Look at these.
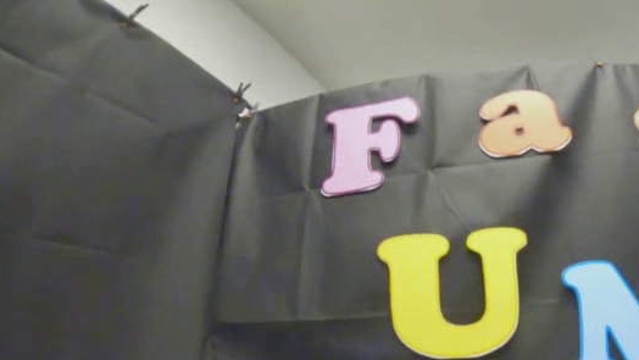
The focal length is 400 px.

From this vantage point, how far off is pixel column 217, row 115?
1.44 m
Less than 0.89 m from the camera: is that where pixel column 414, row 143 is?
no
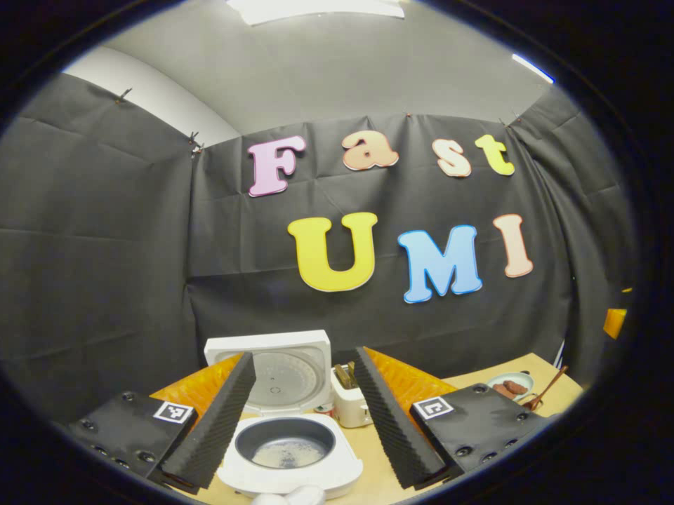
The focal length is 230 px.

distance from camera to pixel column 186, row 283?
0.92 m
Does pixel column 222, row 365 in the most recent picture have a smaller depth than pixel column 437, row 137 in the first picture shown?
yes
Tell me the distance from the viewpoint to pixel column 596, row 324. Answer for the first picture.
0.65 m
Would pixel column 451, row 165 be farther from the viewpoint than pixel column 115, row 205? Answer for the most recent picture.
yes
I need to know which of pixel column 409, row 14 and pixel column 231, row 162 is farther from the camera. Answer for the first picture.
pixel column 409, row 14
